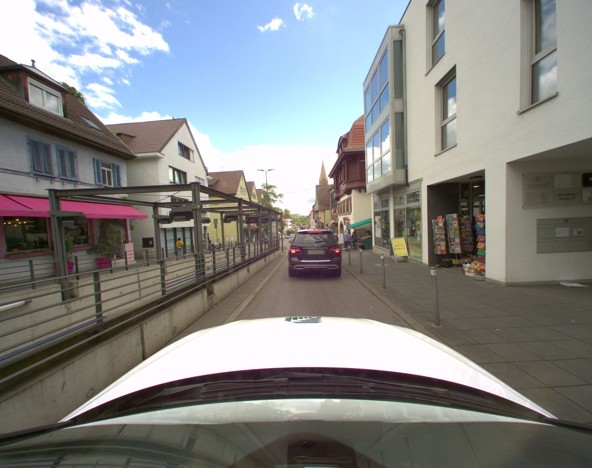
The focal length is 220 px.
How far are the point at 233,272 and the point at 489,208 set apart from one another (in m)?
6.98

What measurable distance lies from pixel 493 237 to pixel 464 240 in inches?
113

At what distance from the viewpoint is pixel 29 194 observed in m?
9.79

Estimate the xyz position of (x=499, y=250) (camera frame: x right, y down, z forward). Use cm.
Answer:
(493, 43, 549)

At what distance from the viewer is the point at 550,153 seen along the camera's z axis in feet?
15.0

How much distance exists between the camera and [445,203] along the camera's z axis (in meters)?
8.51

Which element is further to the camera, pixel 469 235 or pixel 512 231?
pixel 469 235

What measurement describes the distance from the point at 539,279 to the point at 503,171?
9.02ft

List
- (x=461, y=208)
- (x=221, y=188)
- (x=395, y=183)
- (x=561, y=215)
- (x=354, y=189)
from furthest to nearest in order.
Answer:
(x=221, y=188) → (x=354, y=189) → (x=395, y=183) → (x=461, y=208) → (x=561, y=215)

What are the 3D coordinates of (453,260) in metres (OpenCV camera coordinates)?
(5.61, 1.00, 8.09)

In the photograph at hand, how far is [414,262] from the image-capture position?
955cm

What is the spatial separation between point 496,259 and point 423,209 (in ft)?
11.7

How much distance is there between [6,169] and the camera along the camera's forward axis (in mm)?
9076

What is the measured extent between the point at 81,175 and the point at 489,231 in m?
18.3

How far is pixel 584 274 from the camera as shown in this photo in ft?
17.6

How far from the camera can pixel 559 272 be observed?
536 centimetres

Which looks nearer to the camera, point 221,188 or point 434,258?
point 434,258

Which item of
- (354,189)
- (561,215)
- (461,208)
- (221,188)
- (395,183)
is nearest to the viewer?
(561,215)

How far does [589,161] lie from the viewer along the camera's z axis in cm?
523

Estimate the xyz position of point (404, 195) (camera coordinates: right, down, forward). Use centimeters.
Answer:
(487, -172, 1034)

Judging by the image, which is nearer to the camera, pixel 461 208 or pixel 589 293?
pixel 589 293

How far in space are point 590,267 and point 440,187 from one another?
4364 mm

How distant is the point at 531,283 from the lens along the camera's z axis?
537cm
